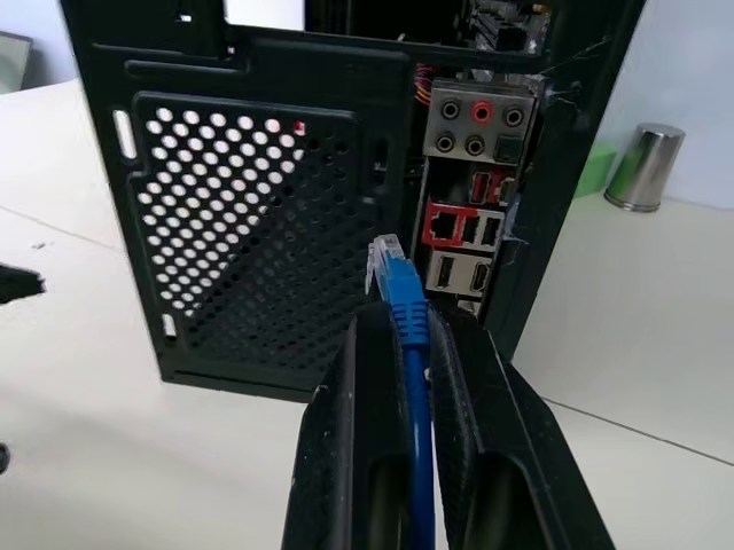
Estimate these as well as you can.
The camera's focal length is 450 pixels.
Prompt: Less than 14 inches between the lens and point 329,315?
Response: Yes.

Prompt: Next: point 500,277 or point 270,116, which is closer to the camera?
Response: Point 270,116.

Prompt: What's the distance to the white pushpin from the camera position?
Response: Can't see any white pushpin.

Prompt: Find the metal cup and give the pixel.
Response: 642,167

